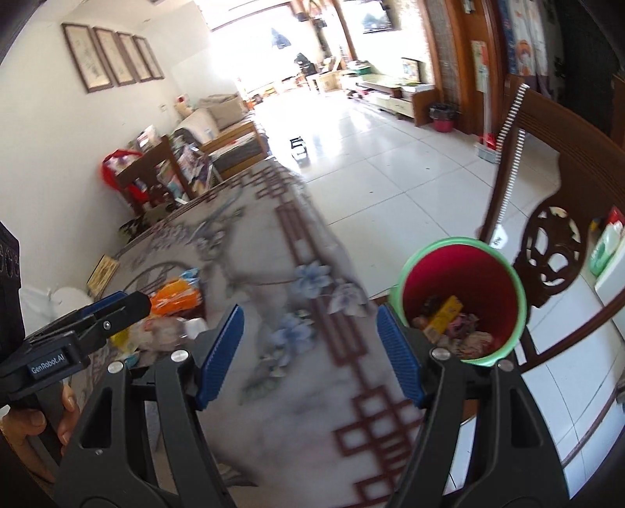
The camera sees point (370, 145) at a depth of 210.1 cm.
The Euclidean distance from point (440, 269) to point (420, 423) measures 32.4 cm.
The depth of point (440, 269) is 43.5 cm.
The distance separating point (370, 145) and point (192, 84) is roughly 279.3 cm.
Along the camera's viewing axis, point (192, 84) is 266.3 cm out.
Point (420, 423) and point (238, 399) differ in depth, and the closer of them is point (420, 423).
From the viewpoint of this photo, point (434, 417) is 4.7 cm away.
